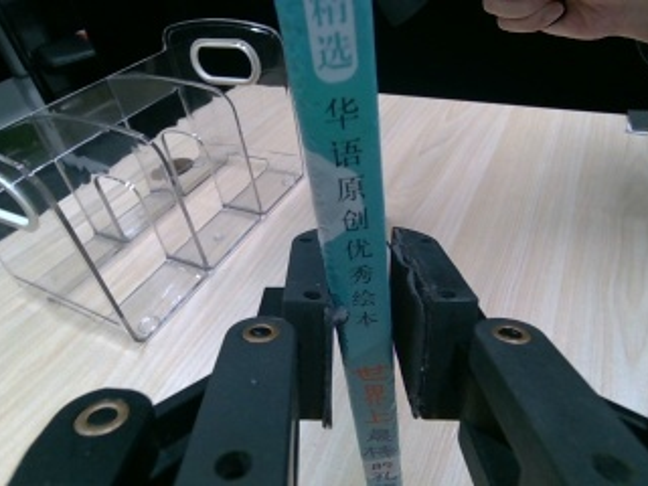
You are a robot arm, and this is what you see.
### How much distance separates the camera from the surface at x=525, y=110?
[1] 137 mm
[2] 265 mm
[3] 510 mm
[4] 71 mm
[3]

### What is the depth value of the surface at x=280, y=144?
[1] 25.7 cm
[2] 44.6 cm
[2]

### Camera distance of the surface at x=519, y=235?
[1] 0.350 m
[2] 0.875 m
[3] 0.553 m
[1]

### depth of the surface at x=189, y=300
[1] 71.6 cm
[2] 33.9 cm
[2]

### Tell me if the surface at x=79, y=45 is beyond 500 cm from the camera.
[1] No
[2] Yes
[1]

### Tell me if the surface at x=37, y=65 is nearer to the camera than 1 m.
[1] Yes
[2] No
[2]

